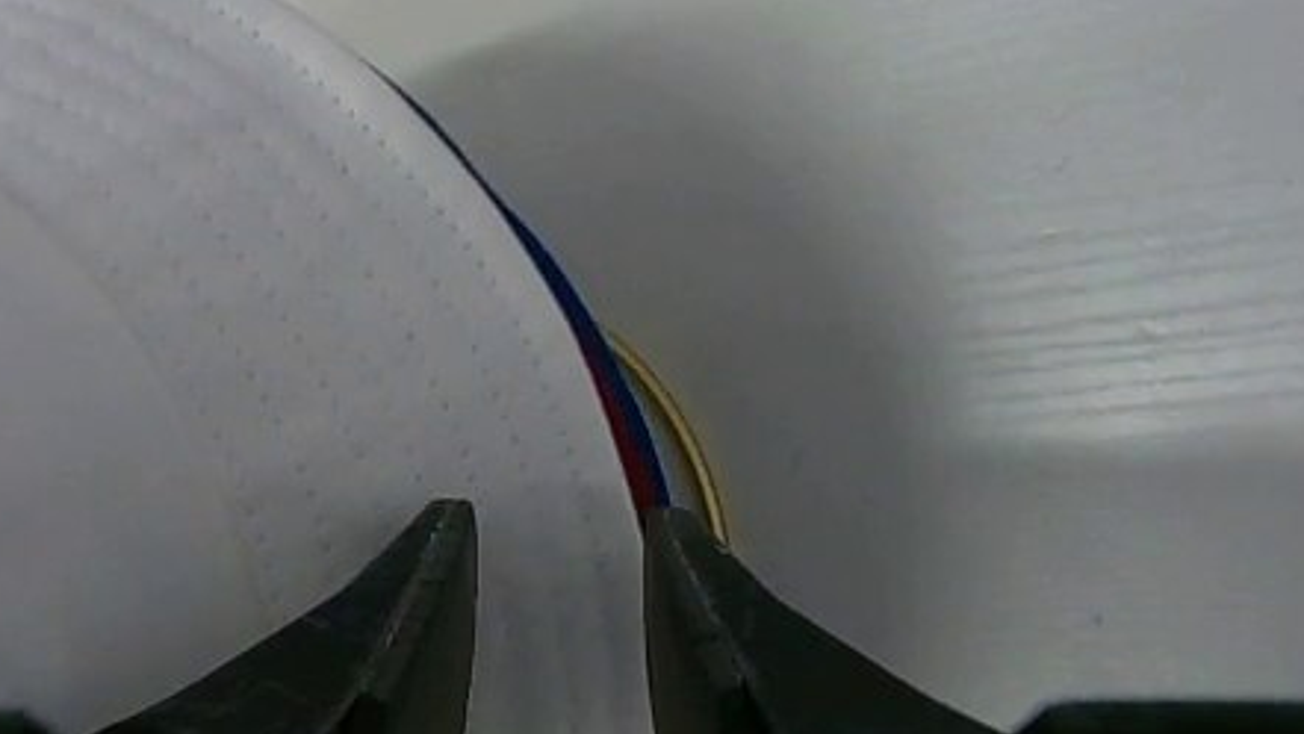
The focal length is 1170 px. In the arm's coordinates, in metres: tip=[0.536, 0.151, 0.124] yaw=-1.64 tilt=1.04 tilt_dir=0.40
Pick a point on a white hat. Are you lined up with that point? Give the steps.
White hat: at (72, 310)
Where the gripper would land if lowered vertically: (572, 505)
Offset right in the image ≈ -0.038 m
Offset up in the image ≈ 0.025 m
Image right, in the arm's axes = (cos(yaw), sin(yaw)) = (cos(-1.64), sin(-1.64)) = (-0.069, -0.998)
Image up, in the arm's axes = (-sin(yaw), cos(yaw)) = (0.998, -0.069)
Move = offset right · image right + offset up · image up = -0.038 · (-0.069, -0.998) + 0.025 · (0.998, -0.069) = (0.028, 0.036) m
Goal = tip + move = (0.536, 0.151) + (0.028, 0.036) = (0.564, 0.187) m
Length of the move = √(0.028² + 0.036²) = 0.046 m
Lined up (within 0.02 m)? 0.046 ≥ 0.02, so no
